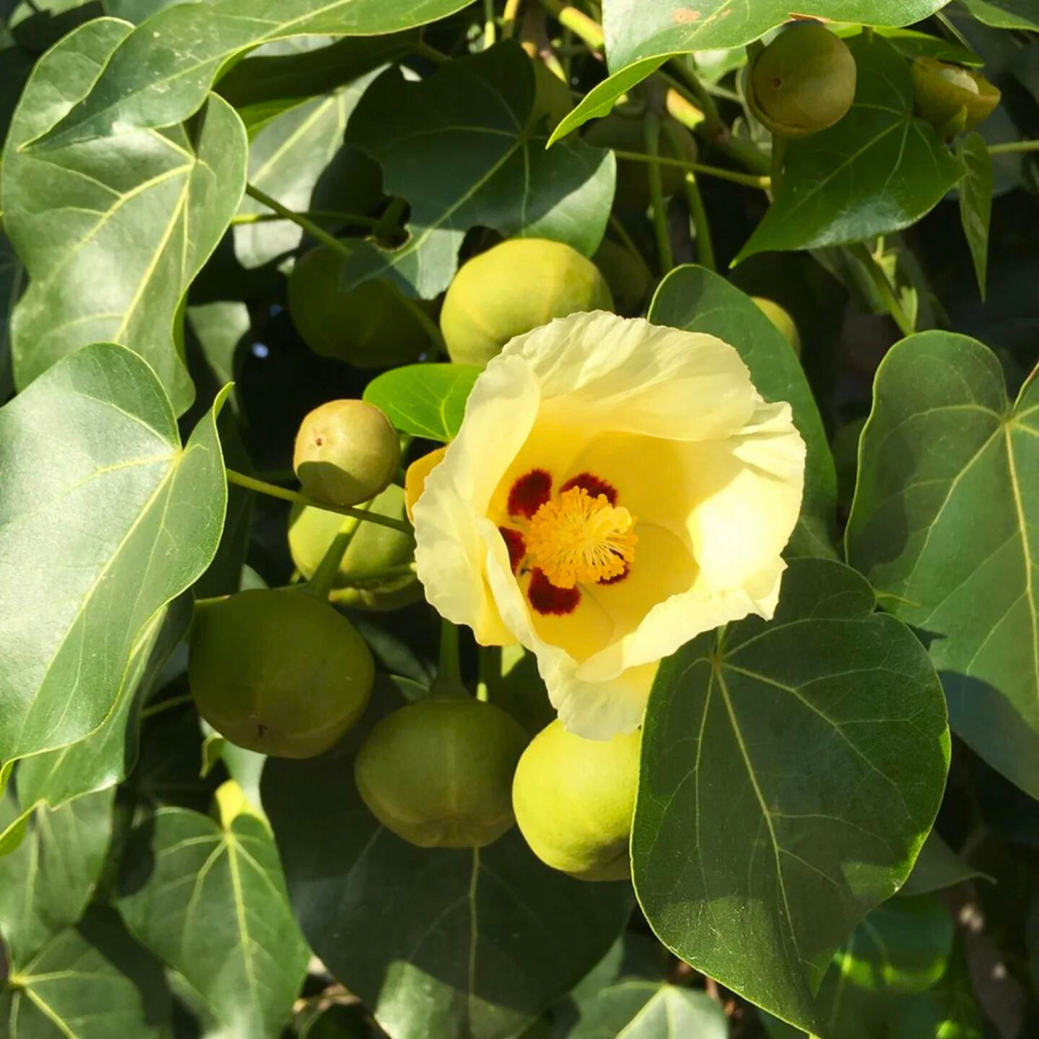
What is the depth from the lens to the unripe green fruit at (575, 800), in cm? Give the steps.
Edges: (557, 719), (557, 871)
Real size across the view ≈ 2.4 cm
Size in the image = 871 − 719 = 152 px
Focal length ≈ 1610 px
Distance = focal length × real size ÷ size in the image = 1610 × 2.4 ÷ 152 = 25.4 cm
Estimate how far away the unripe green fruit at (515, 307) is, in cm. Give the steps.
Edges: (441, 333), (596, 266)
Real size across the view ≈ 3.0 cm
Size in the image = √((596 − 441)² + (333 − 266)²) = 169 px
Distance = focal length × real size ÷ size in the image = 1610 × 3.0 ÷ 169 = 28.6 cm
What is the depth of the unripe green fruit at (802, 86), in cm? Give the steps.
Edges: (801, 21), (801, 137)
Real size across the view ≈ 2.0 cm
Size in the image = 137 − 21 = 116 px
Distance = focal length × real size ÷ size in the image = 1610 × 2.0 ÷ 116 = 27.8 cm
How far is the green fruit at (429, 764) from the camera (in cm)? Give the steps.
Edges: (354, 768), (516, 768)
Real size across the view ≈ 2.8 cm
Size in the image = 516 − 354 = 162 px
Distance = focal length × real size ÷ size in the image = 1610 × 2.8 ÷ 162 = 27.8 cm
